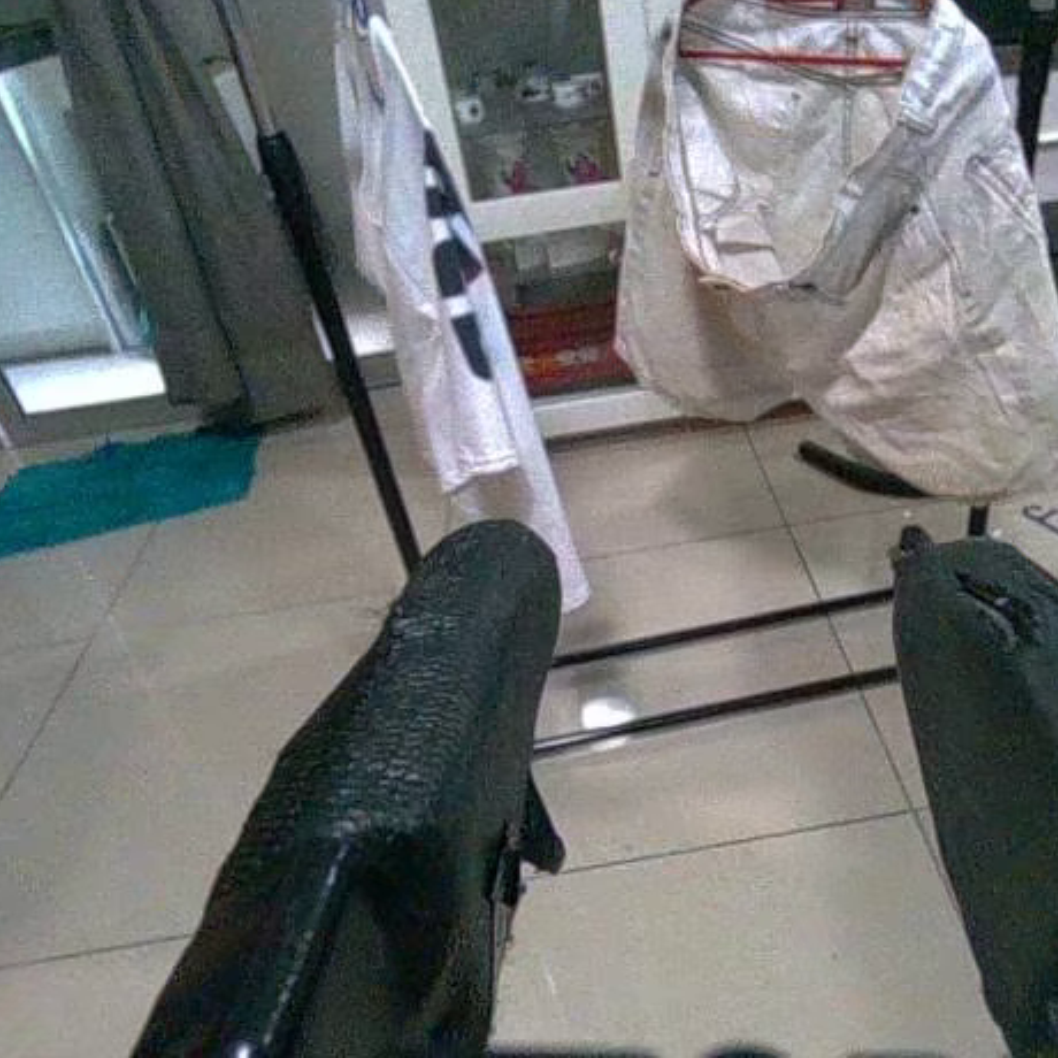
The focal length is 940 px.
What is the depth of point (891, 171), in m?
0.782
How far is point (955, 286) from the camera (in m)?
0.822
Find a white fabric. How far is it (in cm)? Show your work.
Location: (836, 251)
Edges: (851, 13), (856, 445)
Size in pixels = √((856 - 851)² + (445 - 13)²) = 432 px
Physical size ≈ 39.4 cm
Depth = focal length · physical size / size in pixels = 940 · 39.4 / 432 = 85.7 cm
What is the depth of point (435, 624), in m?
0.076
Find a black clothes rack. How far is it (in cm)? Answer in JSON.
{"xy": [1036, 70], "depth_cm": 84.3}
